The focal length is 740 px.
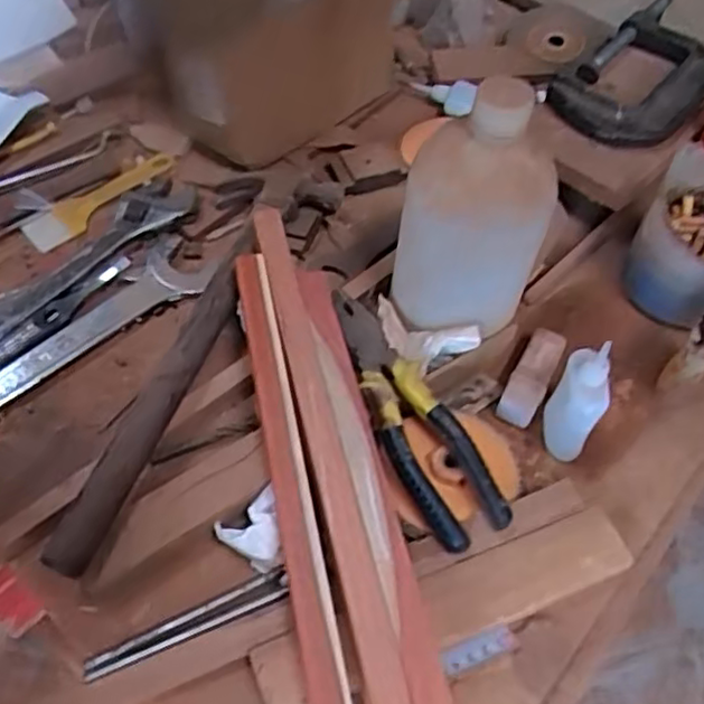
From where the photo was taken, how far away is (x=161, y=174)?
2.089ft

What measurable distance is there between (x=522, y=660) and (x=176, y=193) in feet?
1.437

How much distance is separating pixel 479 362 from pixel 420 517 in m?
0.136

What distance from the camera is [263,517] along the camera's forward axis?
454 mm

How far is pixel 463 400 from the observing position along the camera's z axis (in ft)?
1.767

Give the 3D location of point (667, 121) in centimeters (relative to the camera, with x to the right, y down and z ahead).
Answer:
(27.8, -20.3, 65.1)

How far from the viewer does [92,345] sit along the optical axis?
0.545 m

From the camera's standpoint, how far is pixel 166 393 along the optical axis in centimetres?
47.5

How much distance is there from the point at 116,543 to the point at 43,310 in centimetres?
20.2

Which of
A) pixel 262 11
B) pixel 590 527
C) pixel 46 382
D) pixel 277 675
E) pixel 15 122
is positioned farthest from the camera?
pixel 15 122

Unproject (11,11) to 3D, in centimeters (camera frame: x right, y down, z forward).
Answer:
(-34.7, -34.7, 72.1)

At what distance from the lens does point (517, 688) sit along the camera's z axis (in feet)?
1.418

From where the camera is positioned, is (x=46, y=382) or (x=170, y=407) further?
(x=46, y=382)

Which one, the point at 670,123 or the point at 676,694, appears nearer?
the point at 670,123

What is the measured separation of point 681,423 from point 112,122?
0.545 m

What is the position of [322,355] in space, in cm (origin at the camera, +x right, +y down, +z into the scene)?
(-1.9, 0.2, 48.2)

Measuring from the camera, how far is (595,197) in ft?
1.998

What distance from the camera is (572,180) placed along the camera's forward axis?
0.602 metres

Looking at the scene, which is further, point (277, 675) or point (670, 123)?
point (670, 123)

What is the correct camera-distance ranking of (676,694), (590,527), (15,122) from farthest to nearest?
(676,694), (15,122), (590,527)

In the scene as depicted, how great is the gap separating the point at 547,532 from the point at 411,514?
8.4cm

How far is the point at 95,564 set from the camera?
42.5cm

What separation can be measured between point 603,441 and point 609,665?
0.690 meters
